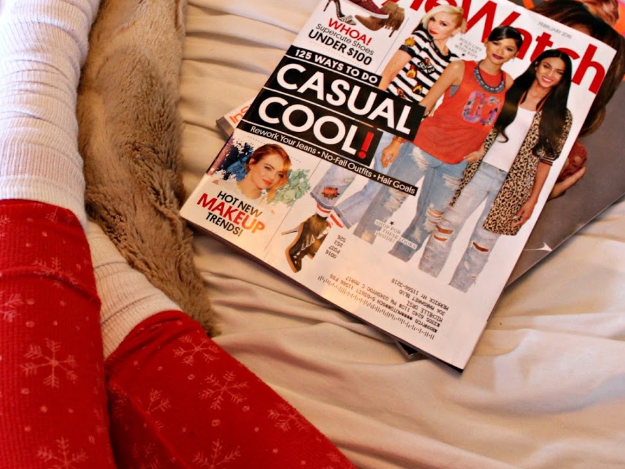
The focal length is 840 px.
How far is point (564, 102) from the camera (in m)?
0.646
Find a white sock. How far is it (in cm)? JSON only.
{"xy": [53, 21], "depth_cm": 65.5}
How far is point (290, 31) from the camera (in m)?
0.695
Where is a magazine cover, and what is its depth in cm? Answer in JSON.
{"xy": [403, 149], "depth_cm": 64.2}
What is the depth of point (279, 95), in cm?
66.0
